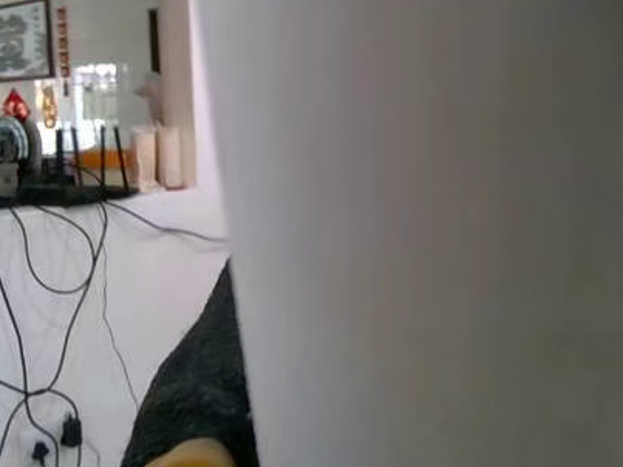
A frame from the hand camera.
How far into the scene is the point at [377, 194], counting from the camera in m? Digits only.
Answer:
0.050
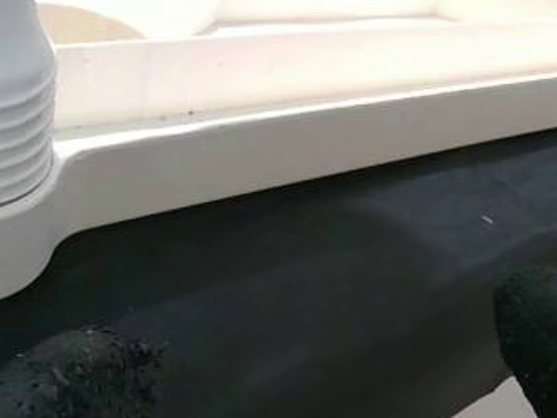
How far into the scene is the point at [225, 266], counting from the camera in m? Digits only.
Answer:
0.219
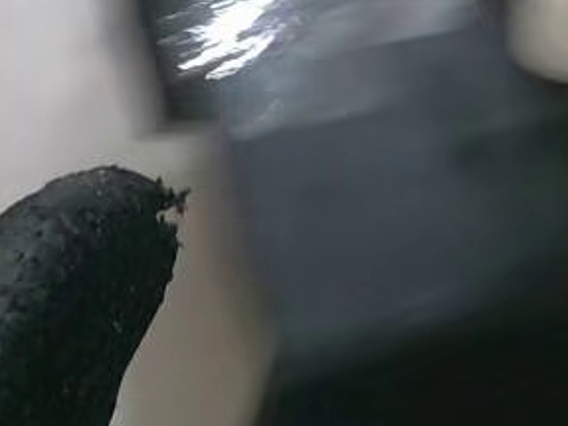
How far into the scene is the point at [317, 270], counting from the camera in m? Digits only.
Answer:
0.215
